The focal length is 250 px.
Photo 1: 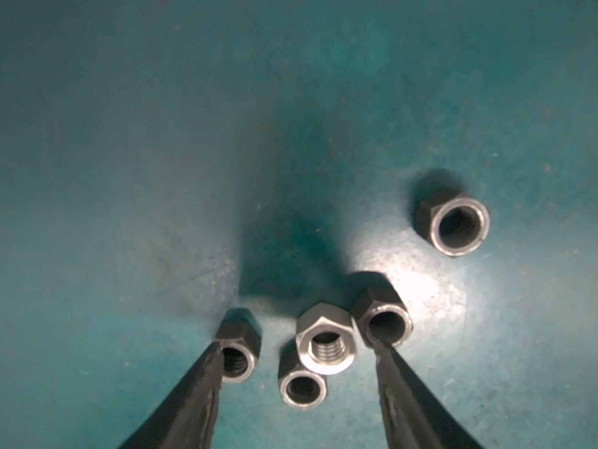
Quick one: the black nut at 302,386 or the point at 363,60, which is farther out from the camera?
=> Between the point at 363,60 and the black nut at 302,386, the more distant from the lens is the black nut at 302,386.
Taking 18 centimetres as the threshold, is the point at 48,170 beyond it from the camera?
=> No
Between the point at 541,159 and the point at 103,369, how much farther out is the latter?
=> From the camera, the point at 103,369 is more distant than the point at 541,159 by 3.0 centimetres.
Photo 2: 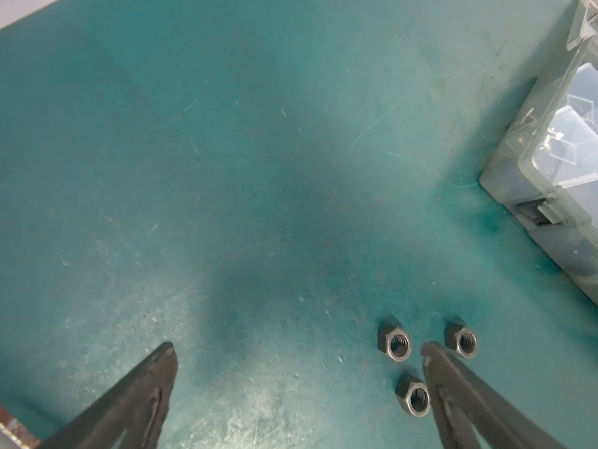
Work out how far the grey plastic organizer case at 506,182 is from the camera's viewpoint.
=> The distance from the camera to the grey plastic organizer case at 506,182 comes out to 21.7 centimetres.
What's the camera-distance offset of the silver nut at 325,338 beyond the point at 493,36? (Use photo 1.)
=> Relative to the point at 493,36, the silver nut at 325,338 is further back by 2.9 centimetres.
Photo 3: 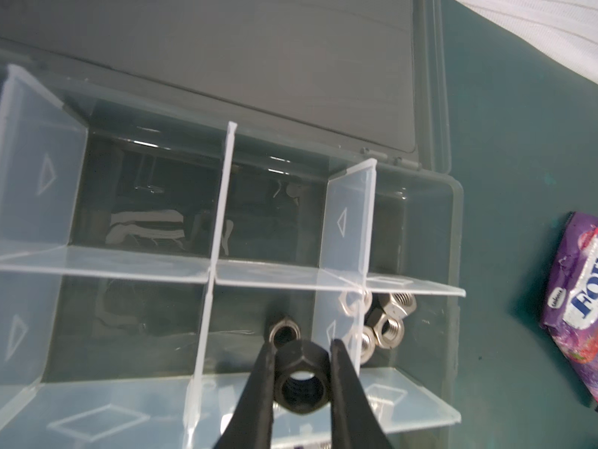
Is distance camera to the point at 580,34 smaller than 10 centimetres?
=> No
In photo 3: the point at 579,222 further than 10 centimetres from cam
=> Yes
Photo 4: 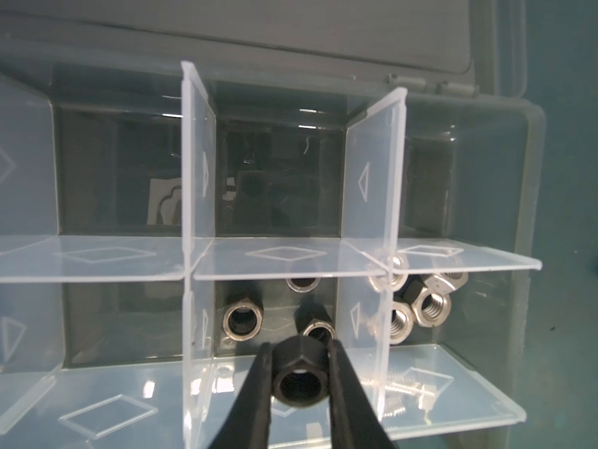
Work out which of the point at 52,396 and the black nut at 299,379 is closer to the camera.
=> Of the point at 52,396 and the black nut at 299,379, the one in front from the camera's view is the black nut at 299,379.
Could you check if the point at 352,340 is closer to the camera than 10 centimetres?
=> No
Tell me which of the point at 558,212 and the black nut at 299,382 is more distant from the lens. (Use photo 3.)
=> Ranking the point at 558,212 and the black nut at 299,382 by depth, the farther comes out as the point at 558,212.
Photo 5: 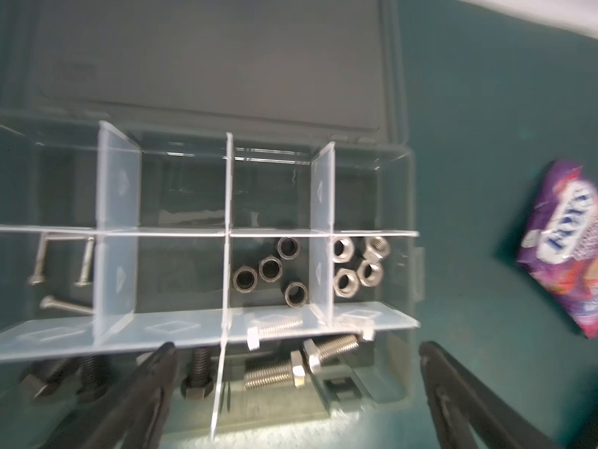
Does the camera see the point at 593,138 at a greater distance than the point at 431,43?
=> Yes
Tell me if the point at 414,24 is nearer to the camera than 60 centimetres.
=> Yes
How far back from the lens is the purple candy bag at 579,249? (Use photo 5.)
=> The depth of the purple candy bag at 579,249 is 26.8 centimetres.
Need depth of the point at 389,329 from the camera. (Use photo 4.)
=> In camera coordinates, the point at 389,329 has a depth of 10.0 centimetres.
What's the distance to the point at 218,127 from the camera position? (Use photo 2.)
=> The camera is separated from the point at 218,127 by 19.0 centimetres.
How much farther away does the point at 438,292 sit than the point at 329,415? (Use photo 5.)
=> Taking the point at 329,415 as the reference, the point at 438,292 is farther away by 7.3 centimetres.
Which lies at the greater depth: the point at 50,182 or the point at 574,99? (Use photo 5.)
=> Comparing the point at 574,99 and the point at 50,182, the more distant object is the point at 574,99.
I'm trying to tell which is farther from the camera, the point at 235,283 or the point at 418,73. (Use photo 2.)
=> Comparing how far the point at 235,283 and the point at 418,73 are from the camera, the farther is the point at 418,73.
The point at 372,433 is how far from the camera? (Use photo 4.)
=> Measured from the camera, the point at 372,433 is 6.3 centimetres away.
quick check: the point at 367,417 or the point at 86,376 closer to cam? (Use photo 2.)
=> Looking at the point at 367,417 and the point at 86,376, what sits nearer the lens is the point at 86,376.
